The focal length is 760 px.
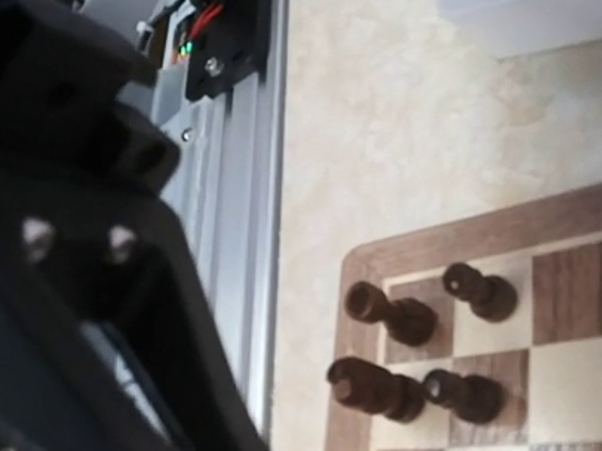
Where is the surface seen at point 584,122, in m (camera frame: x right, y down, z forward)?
(0.108, -0.039, 0.278)

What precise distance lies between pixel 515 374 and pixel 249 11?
12.31 inches

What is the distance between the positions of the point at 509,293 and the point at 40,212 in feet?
0.59

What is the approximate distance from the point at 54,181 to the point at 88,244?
0.036 ft

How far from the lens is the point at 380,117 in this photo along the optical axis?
0.36m

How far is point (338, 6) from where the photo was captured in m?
0.42

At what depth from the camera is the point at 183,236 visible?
13.8 centimetres

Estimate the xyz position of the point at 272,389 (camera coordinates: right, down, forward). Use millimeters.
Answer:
(-13, 76, 348)

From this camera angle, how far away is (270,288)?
0.38 m

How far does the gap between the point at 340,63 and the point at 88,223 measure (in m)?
0.31

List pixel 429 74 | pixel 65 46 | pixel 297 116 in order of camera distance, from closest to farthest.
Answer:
1. pixel 65 46
2. pixel 429 74
3. pixel 297 116

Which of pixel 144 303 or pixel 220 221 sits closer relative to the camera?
pixel 144 303

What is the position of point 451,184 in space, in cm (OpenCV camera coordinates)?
(6.3, -1.7, 31.6)

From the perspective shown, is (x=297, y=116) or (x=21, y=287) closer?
(x=21, y=287)

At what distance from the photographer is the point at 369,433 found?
0.875 feet

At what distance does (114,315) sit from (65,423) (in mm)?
42

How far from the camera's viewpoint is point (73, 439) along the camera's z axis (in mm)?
86

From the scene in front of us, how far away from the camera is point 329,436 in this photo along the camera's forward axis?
280 mm

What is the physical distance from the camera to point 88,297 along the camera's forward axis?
0.12 meters

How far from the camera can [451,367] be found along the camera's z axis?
253mm

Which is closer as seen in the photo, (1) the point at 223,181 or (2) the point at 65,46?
(2) the point at 65,46

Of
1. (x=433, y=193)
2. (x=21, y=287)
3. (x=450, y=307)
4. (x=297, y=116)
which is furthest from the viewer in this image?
(x=297, y=116)

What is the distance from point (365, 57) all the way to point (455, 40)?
0.192 ft
